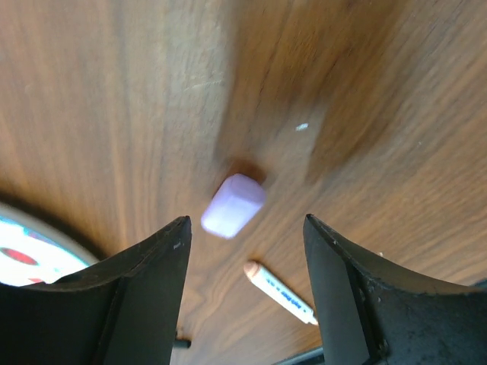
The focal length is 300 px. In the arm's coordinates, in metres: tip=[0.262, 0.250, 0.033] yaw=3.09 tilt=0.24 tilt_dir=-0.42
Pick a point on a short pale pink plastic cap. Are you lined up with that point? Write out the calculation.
Short pale pink plastic cap: at (233, 206)
Where the gripper would land: (249, 213)
Error right in the picture ≈ -0.008 m
Error up in the picture ≈ 0.005 m
Picture right, in the arm's axes = (cos(yaw), sin(yaw)) = (cos(3.09), sin(3.09)) = (-0.999, 0.052)
Picture up, in the arm's axes = (-sin(yaw), cos(yaw)) = (-0.052, -0.999)
Move = error right * picture right + error up * picture up = -0.008 * (-0.999, 0.052) + 0.005 * (-0.052, -0.999) = (0.008, -0.005) m
New position = tip + move = (0.262, 0.250) + (0.008, -0.005) = (0.270, 0.245) m
Distance to move = sqrt(0.008^2 + (-0.005)^2) = 0.009 m
Lined up (within 0.02 m)? 0.009 < 0.02, so yes
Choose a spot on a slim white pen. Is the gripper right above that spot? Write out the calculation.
Slim white pen: at (281, 292)
Where the gripper would land: (249, 213)
Error right in the picture ≈ 0.023 m
Error up in the picture ≈ -0.110 m
Picture right, in the arm's axes = (cos(yaw), sin(yaw)) = (cos(3.09), sin(3.09)) = (-0.999, 0.052)
Picture up, in the arm's axes = (-sin(yaw), cos(yaw)) = (-0.052, -0.999)
Move = error right * picture right + error up * picture up = 0.023 * (-0.999, 0.052) + (-0.110) * (-0.052, -0.999) = (-0.017, 0.111) m
New position = tip + move = (0.262, 0.250) + (-0.017, 0.111) = (0.245, 0.361) m
Distance to move = sqrt((-0.017)^2 + 0.111^2) = 0.112 m
Lined up (within 0.02 m)? 0.112 >= 0.02, so no
